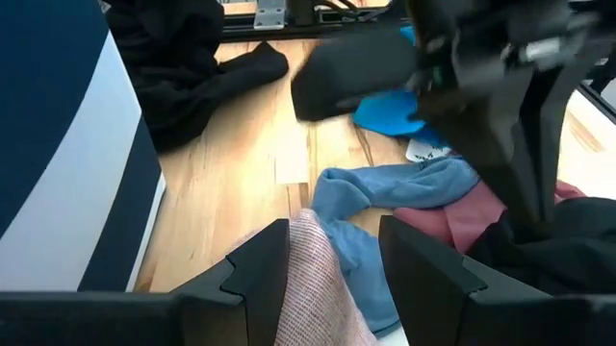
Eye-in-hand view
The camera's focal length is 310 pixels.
The distance of the surface at (x=529, y=36) from the light blue sock at (x=385, y=187) is about 177 mm.
The z-distance from the camera to the light blue sock at (x=385, y=187) is 290 mm.
The surface at (x=390, y=119) appears at a camera distance of 358 mm.
The vector from the surface at (x=248, y=38) to the surface at (x=148, y=37) has a length of 217 mm.
